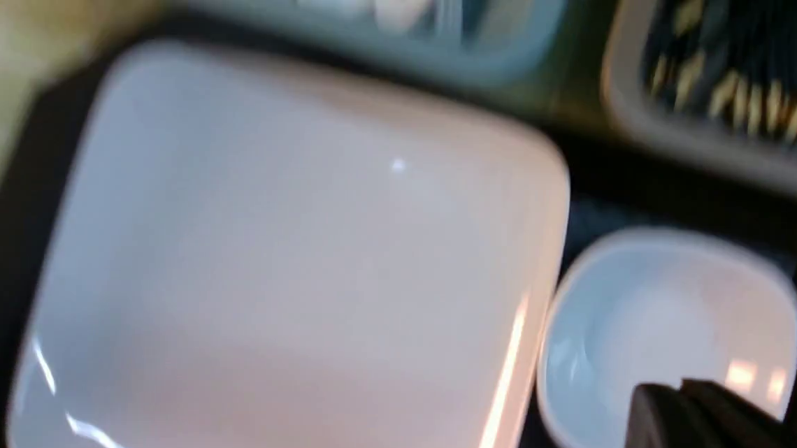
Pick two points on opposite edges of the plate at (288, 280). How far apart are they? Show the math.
Real size ≈ 24.2 cm
Edges: (47, 251), (534, 364)
Apparent size = sqrt((534 - 47)^2 + (364 - 251)^2) = 500 px
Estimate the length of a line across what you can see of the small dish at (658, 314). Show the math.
Real size ≈ 11.9 cm
Edges: (546, 334), (796, 369)
Apparent size = sqrt((796 - 546)^2 + (369 - 334)^2) = 252 px
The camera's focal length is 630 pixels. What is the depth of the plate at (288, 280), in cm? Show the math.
Distance from the camera = focal length * real size / apparent size = 630 * 24.2 / 500 = 30.5 cm
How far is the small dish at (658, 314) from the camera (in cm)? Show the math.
Distance from the camera = focal length * real size / apparent size = 630 * 11.9 / 252 = 29.8 cm
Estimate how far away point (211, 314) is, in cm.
31.4
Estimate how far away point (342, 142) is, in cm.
31.3
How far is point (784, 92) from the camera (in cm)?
32.0
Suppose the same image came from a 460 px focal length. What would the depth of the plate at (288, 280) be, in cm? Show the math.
Distance from the camera = focal length * real size / apparent size = 460 * 24.2 / 500 = 22.3 cm
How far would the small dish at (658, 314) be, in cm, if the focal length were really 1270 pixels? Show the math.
Distance from the camera = focal length * real size / apparent size = 1270 * 11.9 / 252 = 60.0 cm
